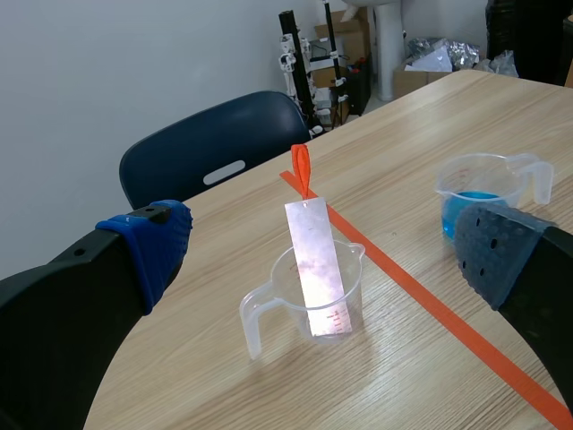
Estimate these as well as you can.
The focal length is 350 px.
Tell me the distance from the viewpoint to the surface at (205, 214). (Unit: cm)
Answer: around 62.8 centimetres
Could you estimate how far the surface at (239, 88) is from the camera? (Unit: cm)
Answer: around 165.5 centimetres
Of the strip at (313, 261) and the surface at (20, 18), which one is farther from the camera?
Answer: the surface at (20, 18)
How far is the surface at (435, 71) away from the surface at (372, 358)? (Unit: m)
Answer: around 2.217 metres
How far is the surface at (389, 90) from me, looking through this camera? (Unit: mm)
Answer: around 2427 millimetres
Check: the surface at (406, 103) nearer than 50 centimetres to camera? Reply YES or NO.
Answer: NO
